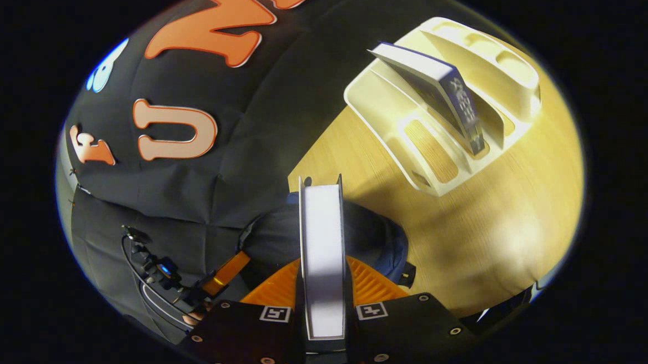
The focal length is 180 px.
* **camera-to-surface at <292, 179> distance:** 0.78 metres.
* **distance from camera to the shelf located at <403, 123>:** 0.38 metres.
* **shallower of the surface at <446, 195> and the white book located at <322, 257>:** The white book located at <322, 257>.
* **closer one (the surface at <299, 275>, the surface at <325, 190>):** The surface at <299, 275>.
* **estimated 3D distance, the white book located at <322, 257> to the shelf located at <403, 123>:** 0.39 metres.
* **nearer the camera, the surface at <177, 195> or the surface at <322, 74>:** The surface at <322, 74>.
